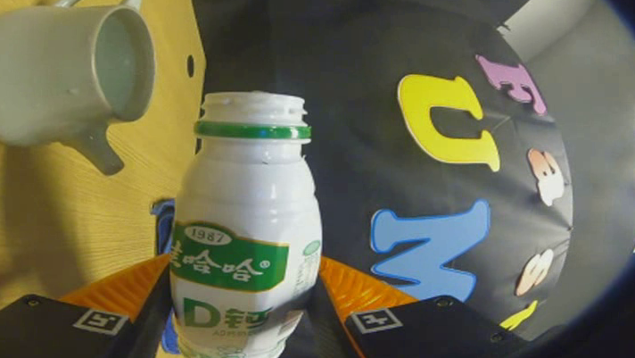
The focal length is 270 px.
Is pixel <392, 194> nearer the camera than pixel <252, 263>, or is it the reverse?
A. pixel <392, 194>
B. pixel <252, 263>
-> B
Is pixel <402, 129> nearer the camera than pixel <224, 340>, or is it the reverse?
A. pixel <224, 340>
B. pixel <402, 129>
-> A
Is pixel <274, 209> nearer the camera than pixel <333, 270>, or is it the reverse?
A. pixel <333, 270>
B. pixel <274, 209>
-> B
How far away from the viewer does pixel <294, 173> sit?
A. 9.6 cm
B. 5.6 cm
C. 16.3 cm
-> A
Please compute the straight-line distance between pixel <402, 129> and pixel <294, 173>.
A. 59.4 cm
B. 13.4 cm
C. 36.1 cm
D. 22.0 cm
-> A
